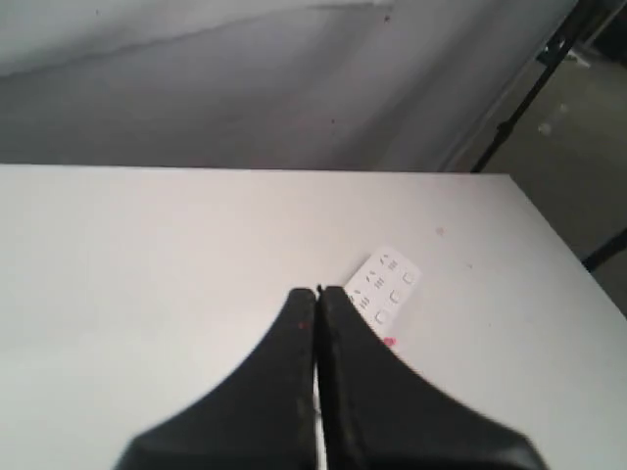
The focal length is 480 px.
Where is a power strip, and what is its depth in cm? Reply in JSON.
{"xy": [389, 284], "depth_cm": 65.4}
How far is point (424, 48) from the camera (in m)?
1.177
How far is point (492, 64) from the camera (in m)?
1.313
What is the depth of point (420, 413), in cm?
6.4
